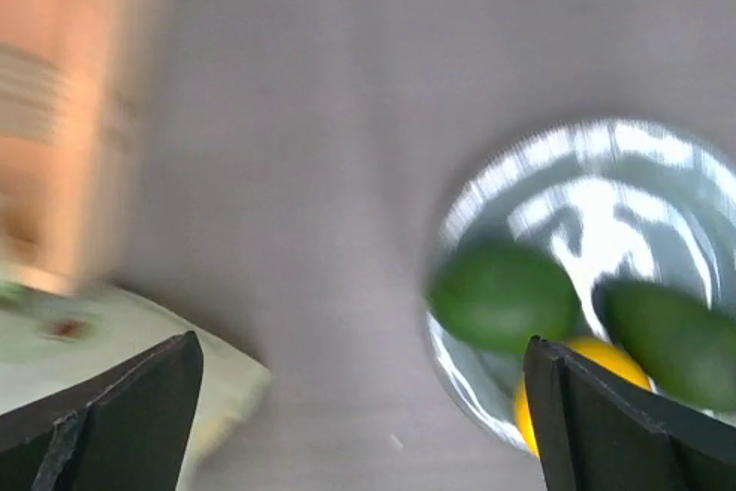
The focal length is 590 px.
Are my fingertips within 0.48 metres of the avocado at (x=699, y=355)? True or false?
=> true
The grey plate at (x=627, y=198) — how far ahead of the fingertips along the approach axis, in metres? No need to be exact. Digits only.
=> 0.18
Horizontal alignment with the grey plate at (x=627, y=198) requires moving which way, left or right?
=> right
